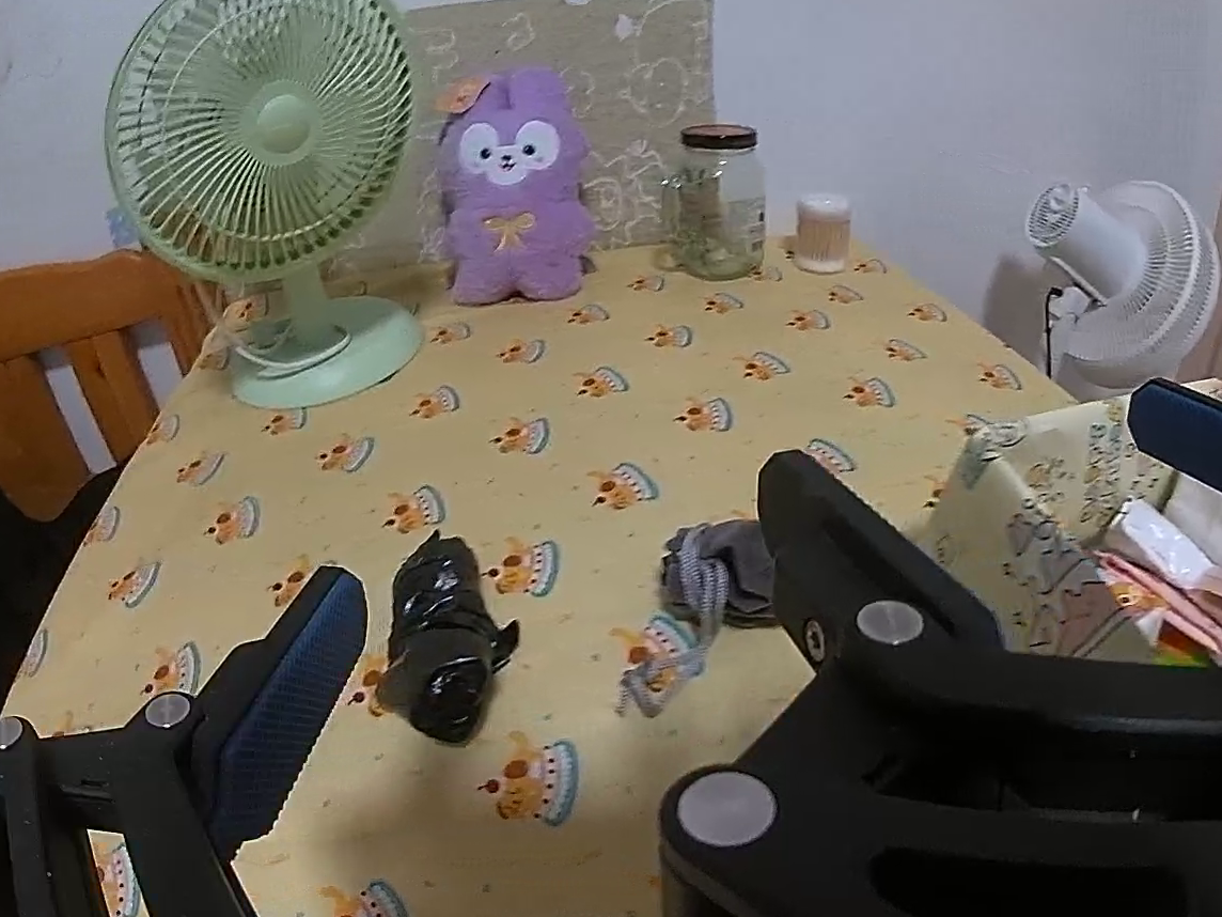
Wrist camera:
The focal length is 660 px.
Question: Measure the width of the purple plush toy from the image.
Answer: about 5.1 inches

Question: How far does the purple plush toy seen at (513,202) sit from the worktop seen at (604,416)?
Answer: about 9.4 inches

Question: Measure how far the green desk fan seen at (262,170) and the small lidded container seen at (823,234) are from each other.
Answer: about 19.6 inches

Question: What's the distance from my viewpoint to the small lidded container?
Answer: about 24.1 inches

